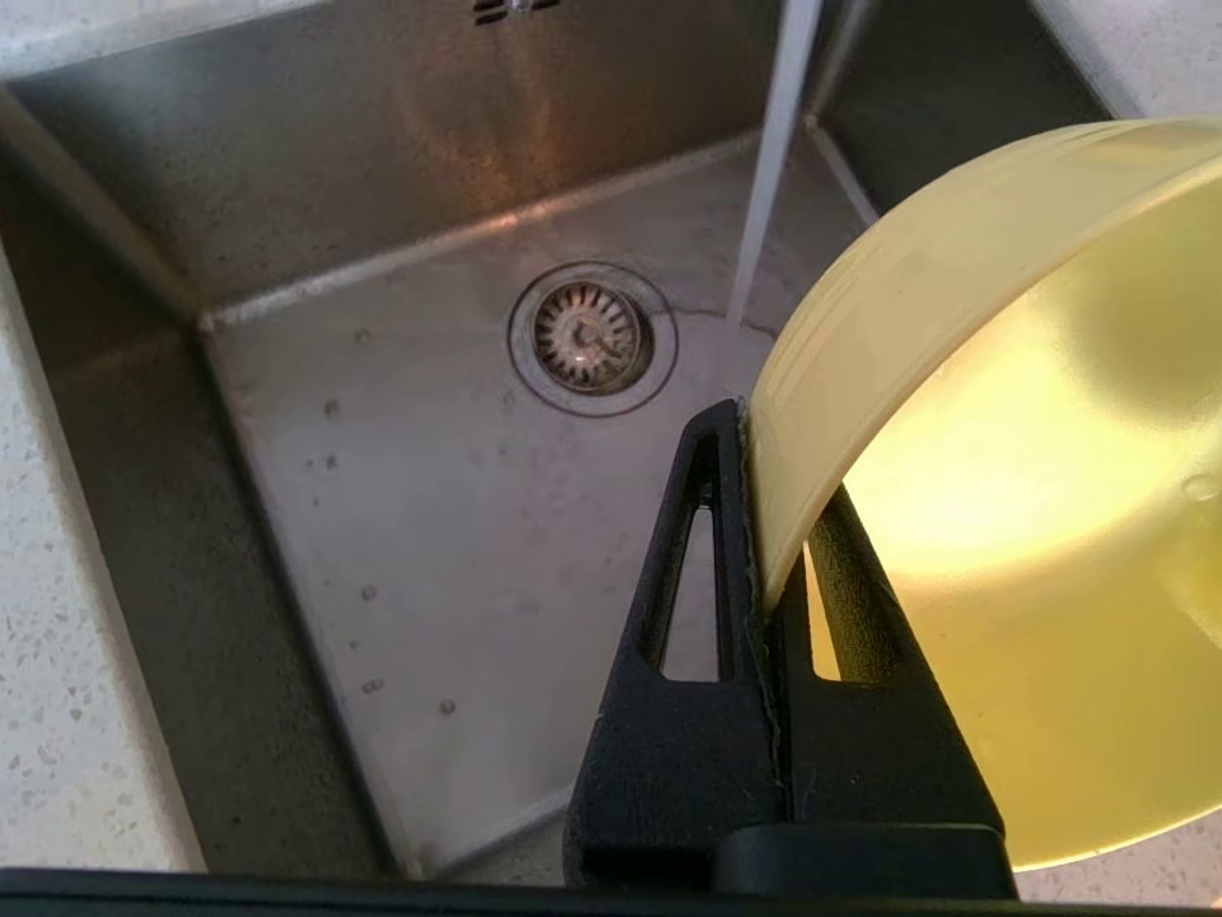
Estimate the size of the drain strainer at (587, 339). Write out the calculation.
Real size: about 11.2 cm
Edge pixels: (509, 339), (676, 339)
Apparent size = 676 - 509 = 167 px
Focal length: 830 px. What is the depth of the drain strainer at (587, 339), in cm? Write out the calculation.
Depth = focal length * real size / apparent size = 830 * 11.2 / 167 = 55.7 cm
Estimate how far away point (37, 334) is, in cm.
31.3
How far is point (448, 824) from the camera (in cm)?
46.6
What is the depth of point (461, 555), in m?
0.51
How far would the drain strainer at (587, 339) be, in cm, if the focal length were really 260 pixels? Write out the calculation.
Depth = focal length * real size / apparent size = 260 * 11.2 / 167 = 17.4 cm
